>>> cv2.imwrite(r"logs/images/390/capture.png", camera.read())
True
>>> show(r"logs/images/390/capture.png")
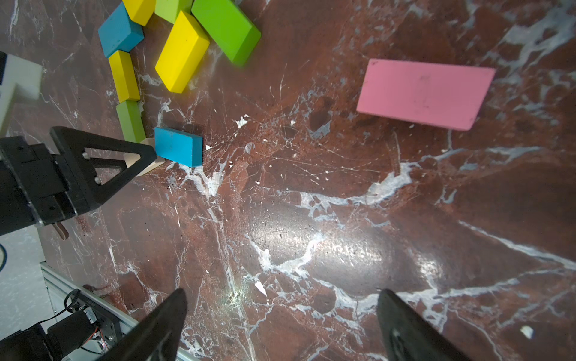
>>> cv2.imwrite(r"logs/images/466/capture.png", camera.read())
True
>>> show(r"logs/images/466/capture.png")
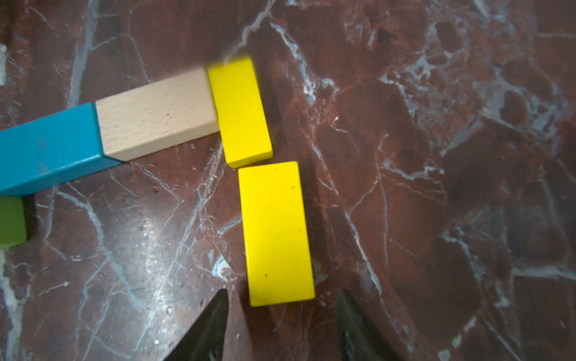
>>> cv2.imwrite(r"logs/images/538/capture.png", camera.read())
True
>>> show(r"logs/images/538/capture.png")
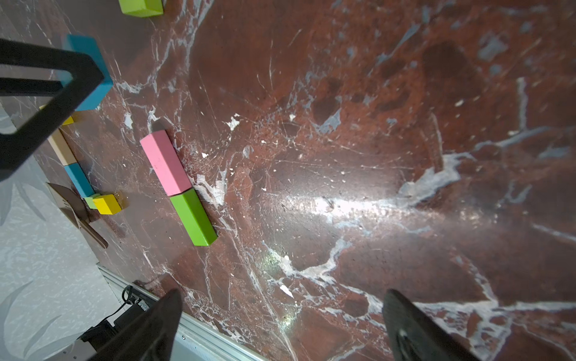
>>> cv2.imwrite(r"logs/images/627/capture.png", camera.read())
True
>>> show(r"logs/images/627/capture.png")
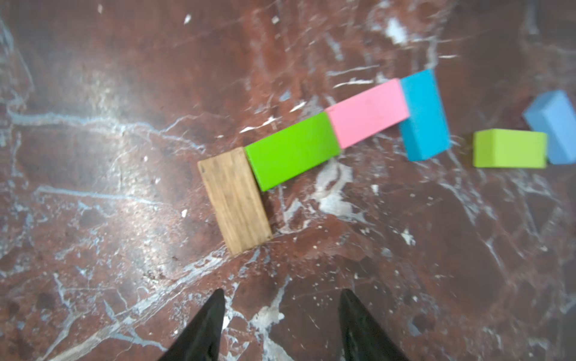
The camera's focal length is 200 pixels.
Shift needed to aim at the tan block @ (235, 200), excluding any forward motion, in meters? Left 0.030m, then up 0.021m
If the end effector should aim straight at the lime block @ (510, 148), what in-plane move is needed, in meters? Right 0.195m, then up 0.034m
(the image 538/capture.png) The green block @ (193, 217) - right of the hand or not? No
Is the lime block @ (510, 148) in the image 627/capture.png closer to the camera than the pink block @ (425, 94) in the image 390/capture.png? No
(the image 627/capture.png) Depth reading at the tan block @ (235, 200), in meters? 0.128m
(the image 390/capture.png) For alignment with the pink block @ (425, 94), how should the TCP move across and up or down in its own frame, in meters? Right 0.080m, then up 0.078m
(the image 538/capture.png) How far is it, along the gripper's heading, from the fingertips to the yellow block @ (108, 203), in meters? 0.223m
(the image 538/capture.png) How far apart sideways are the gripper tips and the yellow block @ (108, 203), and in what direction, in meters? Left 0.293m
